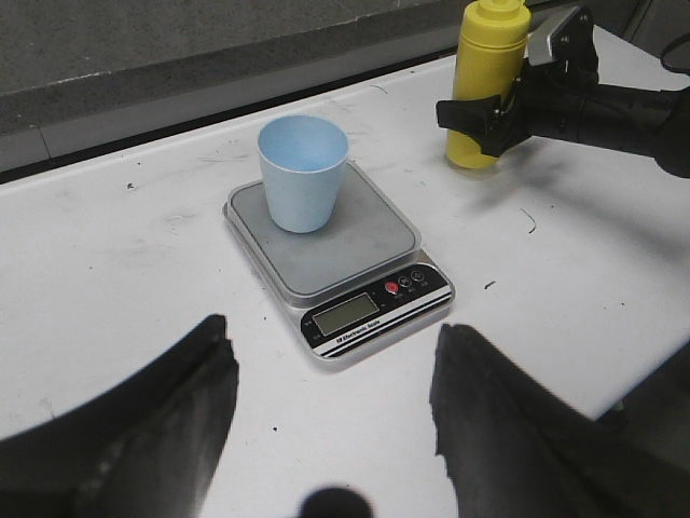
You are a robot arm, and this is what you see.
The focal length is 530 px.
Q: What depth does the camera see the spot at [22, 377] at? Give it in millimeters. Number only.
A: 398
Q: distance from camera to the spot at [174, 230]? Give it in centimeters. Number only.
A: 51.2
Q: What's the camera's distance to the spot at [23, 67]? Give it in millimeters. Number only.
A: 507
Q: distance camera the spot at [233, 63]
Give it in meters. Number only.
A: 0.588
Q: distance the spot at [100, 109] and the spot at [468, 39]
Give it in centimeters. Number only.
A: 36.9
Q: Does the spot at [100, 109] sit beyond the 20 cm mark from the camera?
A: Yes.
